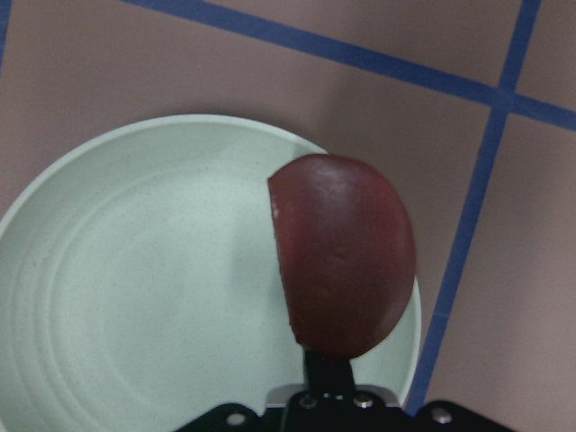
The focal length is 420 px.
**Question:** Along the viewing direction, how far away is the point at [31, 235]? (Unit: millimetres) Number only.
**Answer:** 181

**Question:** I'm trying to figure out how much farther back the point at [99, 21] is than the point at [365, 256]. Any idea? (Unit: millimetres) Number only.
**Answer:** 37

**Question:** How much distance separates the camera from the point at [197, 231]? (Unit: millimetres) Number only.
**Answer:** 202

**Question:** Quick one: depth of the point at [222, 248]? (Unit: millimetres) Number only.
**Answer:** 204

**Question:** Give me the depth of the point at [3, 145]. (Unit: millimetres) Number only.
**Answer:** 190

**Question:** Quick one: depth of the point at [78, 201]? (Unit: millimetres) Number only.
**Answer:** 186

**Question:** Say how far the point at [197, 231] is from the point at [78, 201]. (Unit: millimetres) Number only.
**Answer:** 54

